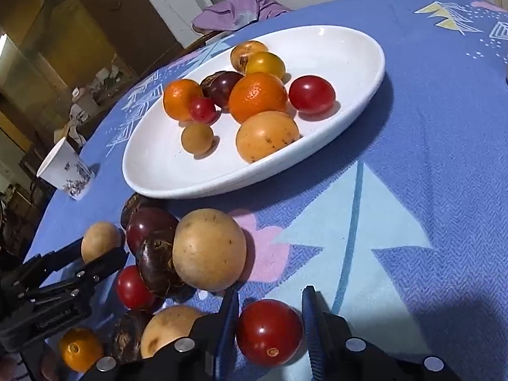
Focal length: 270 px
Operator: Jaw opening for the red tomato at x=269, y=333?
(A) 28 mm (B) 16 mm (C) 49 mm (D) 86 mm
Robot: A
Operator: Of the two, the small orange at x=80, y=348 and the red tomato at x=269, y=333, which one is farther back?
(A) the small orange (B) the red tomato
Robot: A
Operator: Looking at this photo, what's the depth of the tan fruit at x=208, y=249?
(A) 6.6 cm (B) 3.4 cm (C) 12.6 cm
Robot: C
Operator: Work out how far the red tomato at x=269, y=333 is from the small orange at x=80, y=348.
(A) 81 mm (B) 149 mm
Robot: B
